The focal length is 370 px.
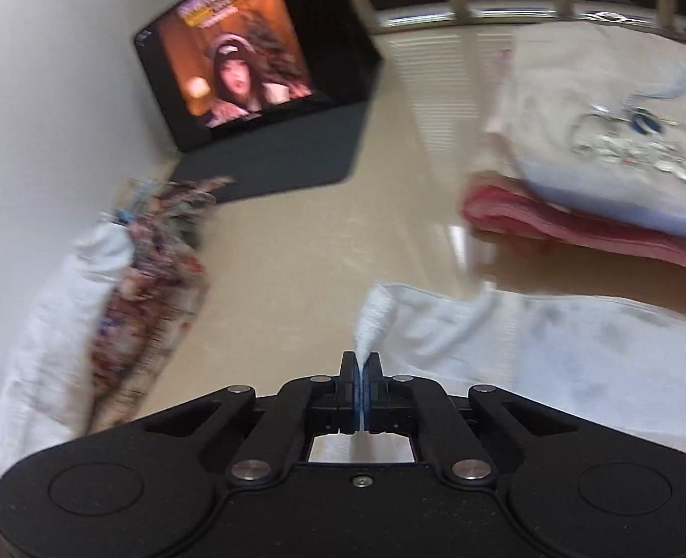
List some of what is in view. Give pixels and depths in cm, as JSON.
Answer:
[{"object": "white garment", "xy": [567, 348], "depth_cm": 16.4}, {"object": "tablet", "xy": [244, 70], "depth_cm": 36.7}]

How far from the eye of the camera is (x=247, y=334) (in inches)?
10.44

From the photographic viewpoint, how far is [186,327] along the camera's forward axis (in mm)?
296

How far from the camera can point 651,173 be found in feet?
0.463

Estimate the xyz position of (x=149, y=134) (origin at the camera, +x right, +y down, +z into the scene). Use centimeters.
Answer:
(-28.9, -21.0, 47.5)

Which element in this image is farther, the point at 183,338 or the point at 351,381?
the point at 183,338

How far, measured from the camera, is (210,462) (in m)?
0.063

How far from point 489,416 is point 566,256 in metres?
0.160

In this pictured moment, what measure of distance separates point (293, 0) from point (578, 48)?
26.7 centimetres

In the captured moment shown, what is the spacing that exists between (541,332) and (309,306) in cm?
14.9

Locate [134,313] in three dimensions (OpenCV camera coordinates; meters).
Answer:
(-0.169, 0.029, 0.270)

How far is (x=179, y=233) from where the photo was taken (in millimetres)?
314

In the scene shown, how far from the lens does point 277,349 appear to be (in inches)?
9.75

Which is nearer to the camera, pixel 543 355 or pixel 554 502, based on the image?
pixel 554 502

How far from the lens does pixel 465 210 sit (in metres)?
0.200

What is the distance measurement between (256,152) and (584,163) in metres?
0.327

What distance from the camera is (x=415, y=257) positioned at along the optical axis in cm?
23.9

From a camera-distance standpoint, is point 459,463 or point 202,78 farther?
point 202,78
